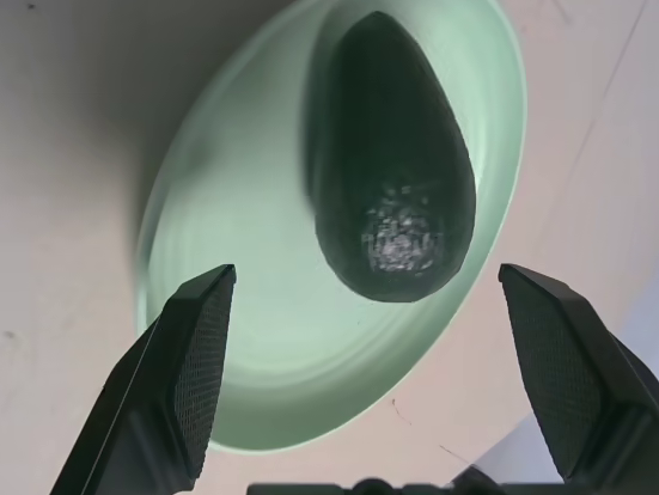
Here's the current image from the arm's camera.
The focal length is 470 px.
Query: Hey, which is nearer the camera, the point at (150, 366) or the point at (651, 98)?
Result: The point at (150, 366) is in front.
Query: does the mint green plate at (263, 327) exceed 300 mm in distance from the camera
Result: no
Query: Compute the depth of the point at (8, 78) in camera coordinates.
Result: 107 mm.
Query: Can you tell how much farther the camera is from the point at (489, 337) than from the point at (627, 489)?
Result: 259 mm farther.
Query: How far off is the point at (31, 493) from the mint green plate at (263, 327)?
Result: Somewhere around 100 mm.
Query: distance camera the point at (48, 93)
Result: I'd estimate 113 mm.
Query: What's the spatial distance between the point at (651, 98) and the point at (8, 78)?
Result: Somewhere around 364 mm.
